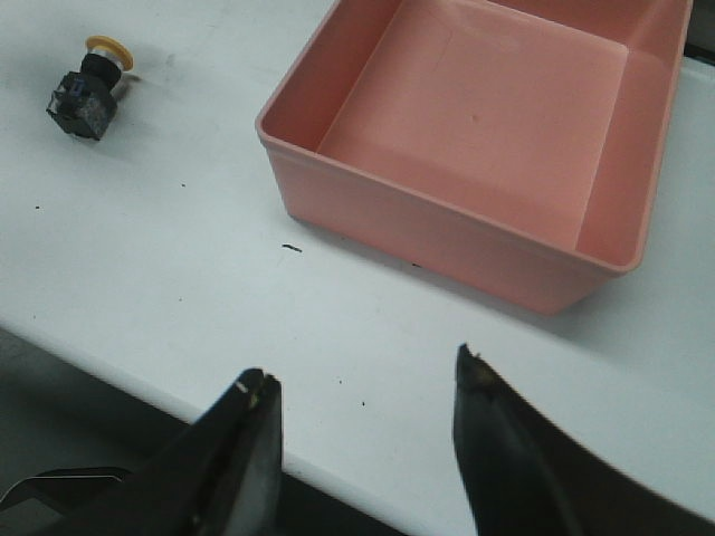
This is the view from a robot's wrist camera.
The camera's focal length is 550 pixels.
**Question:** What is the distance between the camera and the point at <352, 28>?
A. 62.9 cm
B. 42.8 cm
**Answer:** B

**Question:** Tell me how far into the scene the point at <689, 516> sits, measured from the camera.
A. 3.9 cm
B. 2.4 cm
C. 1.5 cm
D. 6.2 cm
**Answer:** D

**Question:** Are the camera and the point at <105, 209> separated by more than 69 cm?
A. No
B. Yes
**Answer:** A

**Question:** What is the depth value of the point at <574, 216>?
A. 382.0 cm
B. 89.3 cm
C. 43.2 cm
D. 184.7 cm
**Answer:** C

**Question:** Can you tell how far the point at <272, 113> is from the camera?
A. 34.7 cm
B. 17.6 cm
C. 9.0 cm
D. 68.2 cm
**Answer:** A

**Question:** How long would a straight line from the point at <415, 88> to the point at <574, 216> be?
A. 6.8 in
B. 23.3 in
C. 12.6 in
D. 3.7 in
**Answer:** A

